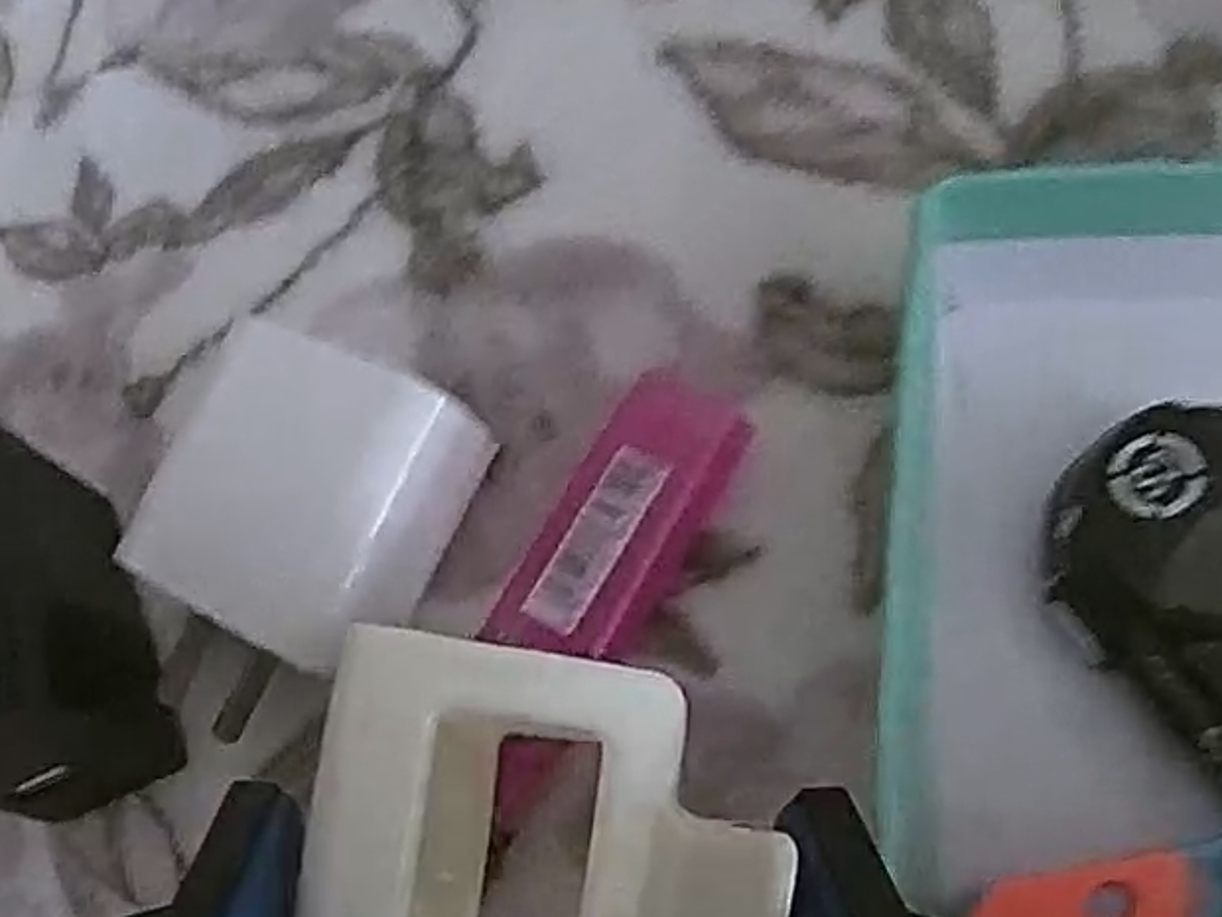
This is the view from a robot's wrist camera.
**Question:** Would shifting the pink stick at (623, 535) a little to the left in the picture bring it closer to the white charger cube at (308, 486) there?
**Answer:** yes

**Question:** If the picture were mirrored horizontally, on which side of the white charger cube at (308, 486) would the pink stick at (623, 535) show up, left or right?
**Answer:** left

